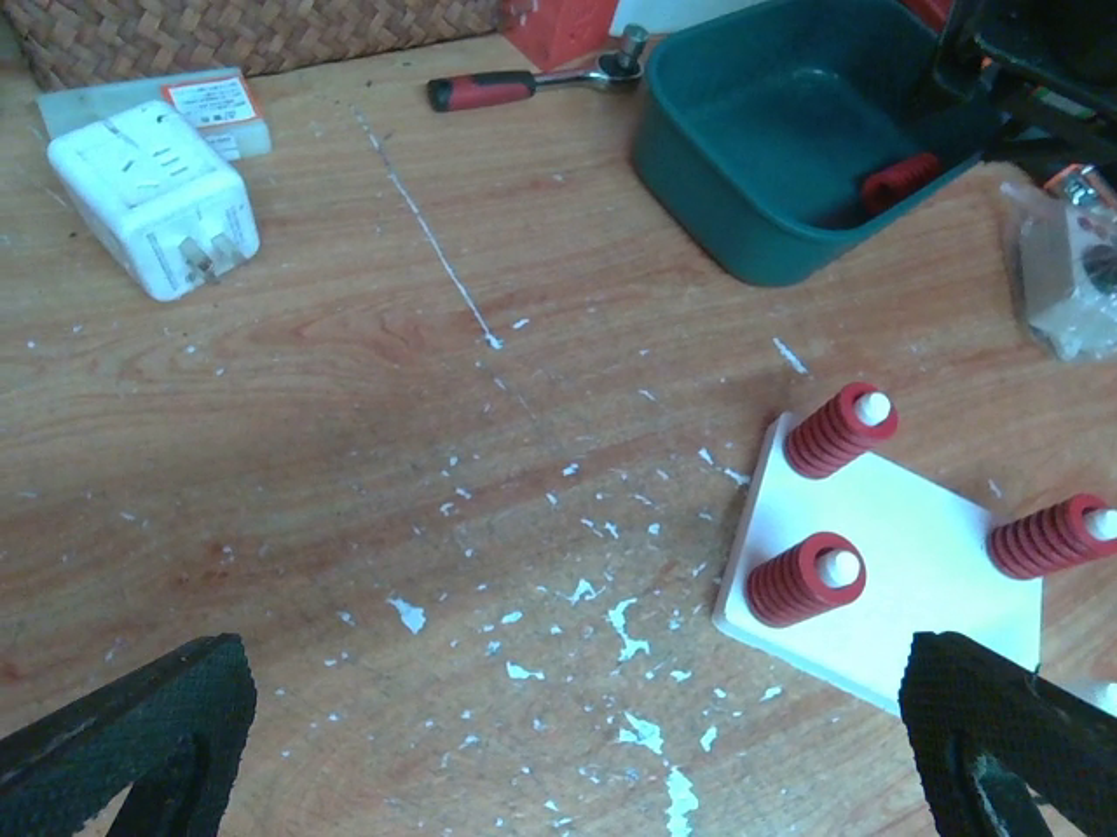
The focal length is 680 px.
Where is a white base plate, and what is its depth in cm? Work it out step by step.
Pixel: (917, 536)
Edge pixels: (742, 517), (1039, 657)
Size in the image = sqrt((1039 - 742)^2 + (657 - 517)^2) = 328 px
Actual size ≈ 16.3 cm
Distance from the camera = focal length * actual size / size in the image = 680 * 16.3 / 328 = 33.8 cm
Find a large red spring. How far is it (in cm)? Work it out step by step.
Pixel: (1065, 536)
Edge pixels: (1046, 509), (1064, 569)
Size in the image = sqrt((1064 - 1046)^2 + (569 - 509)^2) = 63 px
Actual size ≈ 2.9 cm
Distance from the camera = focal length * actual size / size in the image = 680 * 2.9 / 63 = 31.3 cm
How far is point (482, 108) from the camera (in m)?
0.42
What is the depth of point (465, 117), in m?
0.41
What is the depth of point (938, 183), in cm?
39.1
